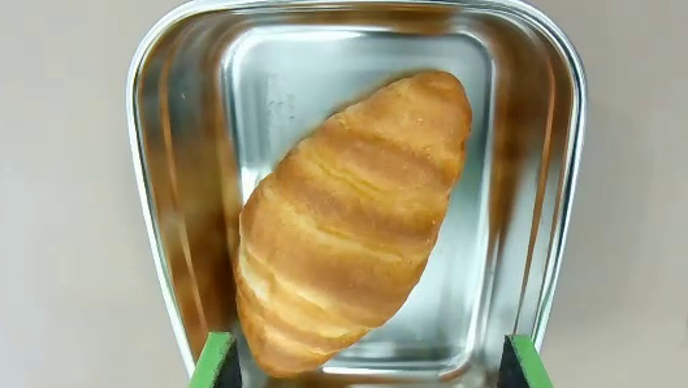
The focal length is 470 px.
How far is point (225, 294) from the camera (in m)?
0.172
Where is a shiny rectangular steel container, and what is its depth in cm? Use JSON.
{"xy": [535, 129], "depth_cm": 13.8}
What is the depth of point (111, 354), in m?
0.228
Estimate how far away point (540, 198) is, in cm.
13.9
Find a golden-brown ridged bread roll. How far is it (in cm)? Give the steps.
Location: (353, 220)
Endpoints: (288, 152), (418, 282)
Size in the image = sqrt((418 - 288)**2 + (282 - 152)**2) = 184 px
Physical size ~ 5.8 cm
Depth = focal length * physical size / size in the image = 470 * 5.8 / 184 = 14.8 cm
